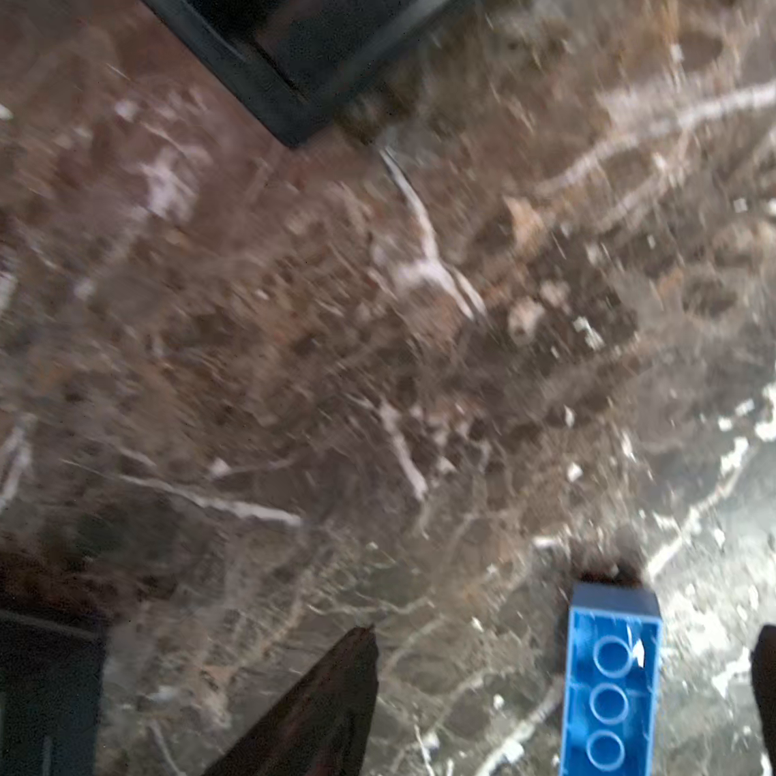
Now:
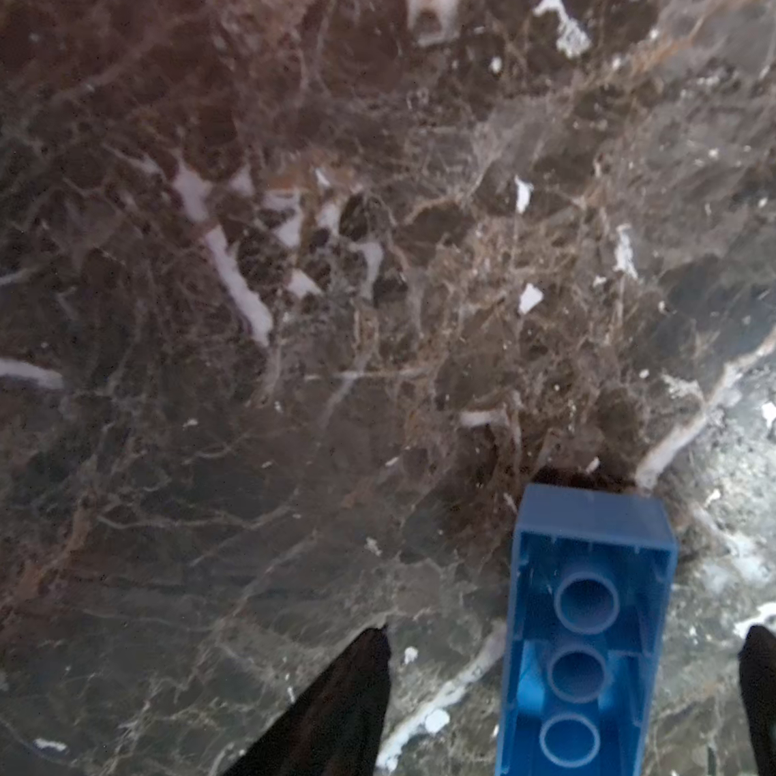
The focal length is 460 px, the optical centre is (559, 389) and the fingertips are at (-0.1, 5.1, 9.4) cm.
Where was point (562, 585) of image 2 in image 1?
[597, 646]
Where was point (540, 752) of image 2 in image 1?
[587, 759]
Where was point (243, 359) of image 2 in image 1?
[408, 507]
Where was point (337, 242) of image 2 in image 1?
[466, 442]
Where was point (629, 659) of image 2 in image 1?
[640, 698]
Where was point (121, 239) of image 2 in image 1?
[346, 441]
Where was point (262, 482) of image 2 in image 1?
[411, 582]
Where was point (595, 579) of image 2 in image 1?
[617, 641]
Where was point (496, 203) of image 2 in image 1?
[554, 420]
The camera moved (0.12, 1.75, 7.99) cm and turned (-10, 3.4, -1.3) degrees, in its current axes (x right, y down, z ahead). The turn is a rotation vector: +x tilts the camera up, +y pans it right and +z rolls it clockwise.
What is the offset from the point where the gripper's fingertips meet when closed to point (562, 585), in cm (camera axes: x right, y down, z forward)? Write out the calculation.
Match in image 1: (597, 646)
Lens distortion: small, but non-square pixels can throw off triangulation
Depth by eye: about 9.2 cm
Right of the camera: about 0.1 cm
Down from the camera: about 3.7 cm
From the fingertips = (right, down, depth) - fingertips = (0.1, 3.7, 9.2) - (-0.1, 5.1, 9.4) = (0.2, -1.4, -0.2) cm
Between the fingers? maybe
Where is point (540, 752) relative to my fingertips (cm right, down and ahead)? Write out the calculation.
Match in image 1: (587, 759)
Lens distortion: small, but non-square pixels can throw off triangulation
Depth by eye: about 10.7 cm
Right of the camera: about -0.4 cm
Down from the camera: about 7.9 cm
From the fingertips = (right, down, depth) - fingertips = (-0.4, 7.9, 10.7) - (-0.1, 5.1, 9.4) = (-0.3, 2.8, 1.3) cm
Between the fingers? no
